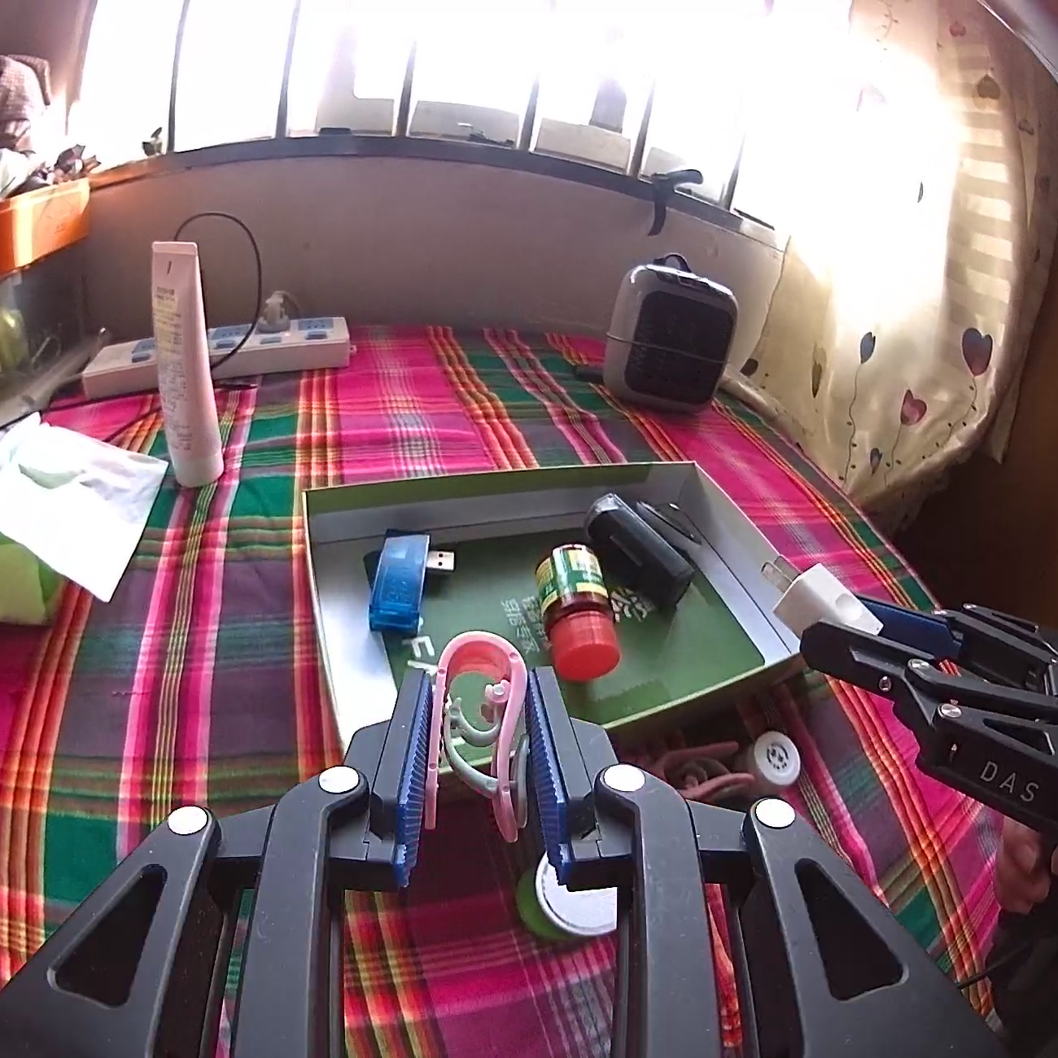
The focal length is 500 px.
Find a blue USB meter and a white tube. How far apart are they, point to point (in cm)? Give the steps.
Blue USB meter: at (400, 570), depth: about 22.3 cm
White tube: at (192, 431), depth: about 24.7 cm
Gap across the image: about 14.9 cm
Depth gap = 24.7 - 22.3 = 2.4 cm
Distance = sqrt(gap across the image^2 + depth gap^2) = sqrt(14.9^2 + 2.4^2) = 15.1 cm
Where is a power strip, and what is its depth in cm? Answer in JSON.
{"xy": [120, 369], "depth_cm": 33.9}
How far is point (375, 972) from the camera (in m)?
0.12
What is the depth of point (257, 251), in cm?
45.4
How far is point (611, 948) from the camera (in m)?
0.13
